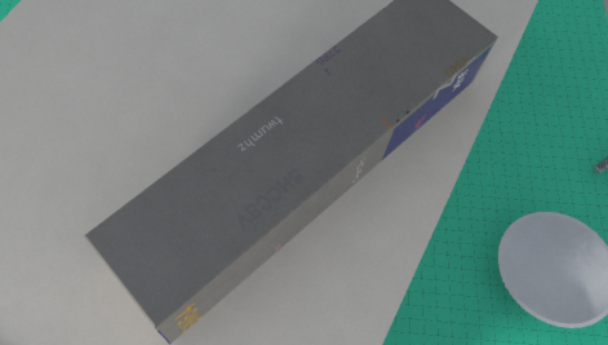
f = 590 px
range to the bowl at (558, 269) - 0.503 metres
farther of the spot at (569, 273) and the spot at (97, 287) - the spot at (569, 273)
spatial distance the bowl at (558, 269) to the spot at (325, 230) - 0.303 metres
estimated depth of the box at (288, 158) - 0.248 metres
